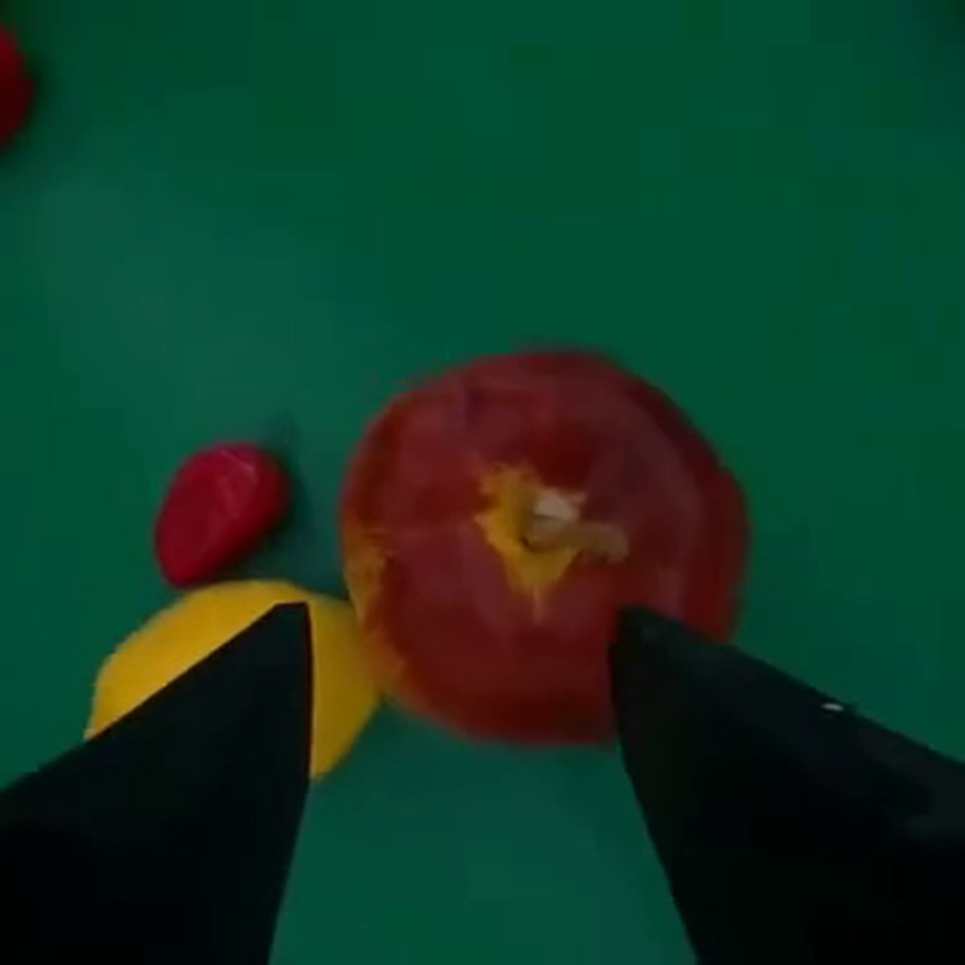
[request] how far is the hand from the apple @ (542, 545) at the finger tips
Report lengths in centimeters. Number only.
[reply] 2.8
